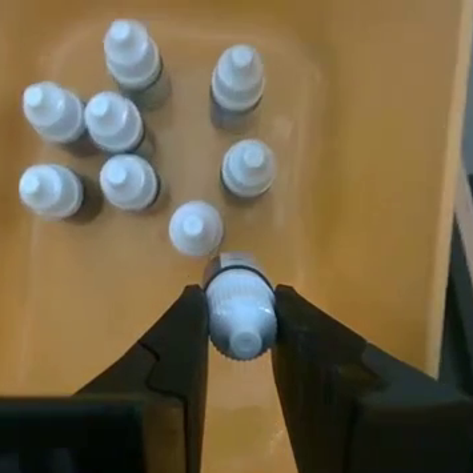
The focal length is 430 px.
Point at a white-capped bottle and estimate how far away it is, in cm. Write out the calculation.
Location: (131, 51)
Edges: (109, 73), (159, 55)
Size in the image = sqrt((159 - 109)^2 + (73 - 55)^2) = 53 px
Physical size: about 1.7 cm
Depth = focal length * physical size / size in the image = 430 * 1.7 / 53 = 13.8 cm
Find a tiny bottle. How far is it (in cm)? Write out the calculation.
Location: (237, 81)
Edges: (212, 83), (262, 91)
Size in the image = sqrt((262 - 212)^2 + (91 - 83)^2) = 51 px
Physical size: about 1.6 cm
Depth = focal length * physical size / size in the image = 430 * 1.6 / 51 = 13.5 cm
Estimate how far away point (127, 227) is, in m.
0.170
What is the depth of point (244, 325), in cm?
8.7
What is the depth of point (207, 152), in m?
0.168
